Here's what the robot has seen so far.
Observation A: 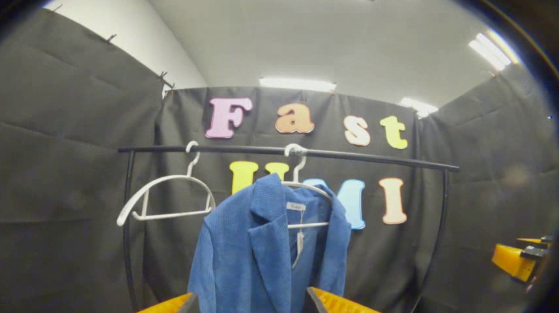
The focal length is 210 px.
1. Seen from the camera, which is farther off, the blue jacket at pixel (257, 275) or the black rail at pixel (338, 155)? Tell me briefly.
The black rail is more distant.
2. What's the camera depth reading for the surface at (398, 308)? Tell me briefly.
833mm or so.
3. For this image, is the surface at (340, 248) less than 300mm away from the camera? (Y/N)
N
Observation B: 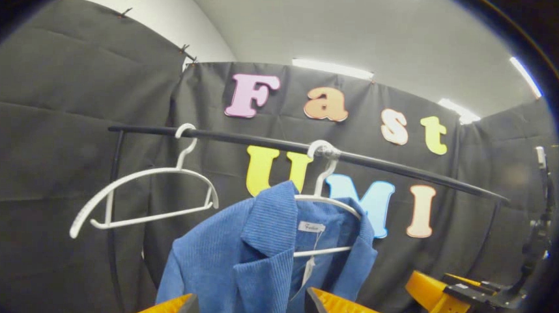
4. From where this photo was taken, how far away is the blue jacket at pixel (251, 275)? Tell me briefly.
192mm or so.
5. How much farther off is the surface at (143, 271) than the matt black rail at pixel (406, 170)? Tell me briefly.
Just about 422mm.
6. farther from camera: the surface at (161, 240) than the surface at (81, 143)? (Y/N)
Y
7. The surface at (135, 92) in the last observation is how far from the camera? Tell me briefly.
It's roughly 854mm from the lens.
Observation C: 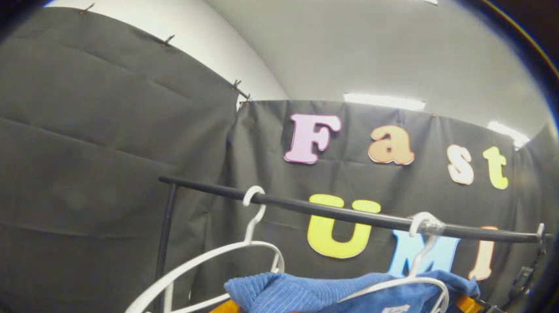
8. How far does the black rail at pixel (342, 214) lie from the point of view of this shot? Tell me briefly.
That's 249mm.
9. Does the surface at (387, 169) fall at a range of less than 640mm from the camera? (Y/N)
N
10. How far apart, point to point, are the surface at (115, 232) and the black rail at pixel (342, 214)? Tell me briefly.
My estimate is 798mm.
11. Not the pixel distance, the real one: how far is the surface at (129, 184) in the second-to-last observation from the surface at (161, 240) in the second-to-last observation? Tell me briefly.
Approximately 358mm.
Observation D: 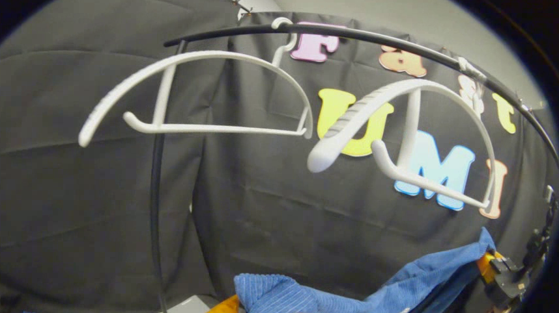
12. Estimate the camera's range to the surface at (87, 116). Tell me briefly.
Looks like 465mm.
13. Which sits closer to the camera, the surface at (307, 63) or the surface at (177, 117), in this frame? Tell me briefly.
It's the surface at (177, 117).
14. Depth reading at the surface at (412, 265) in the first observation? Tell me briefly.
It's roughly 939mm from the lens.
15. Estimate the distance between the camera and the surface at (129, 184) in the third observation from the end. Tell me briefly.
Approximately 789mm.
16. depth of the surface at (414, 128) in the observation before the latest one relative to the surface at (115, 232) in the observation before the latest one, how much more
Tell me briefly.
About 420mm further away.
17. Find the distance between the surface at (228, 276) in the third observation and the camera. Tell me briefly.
The depth is 750mm.
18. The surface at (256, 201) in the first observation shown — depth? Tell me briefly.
I'd estimate 338mm.
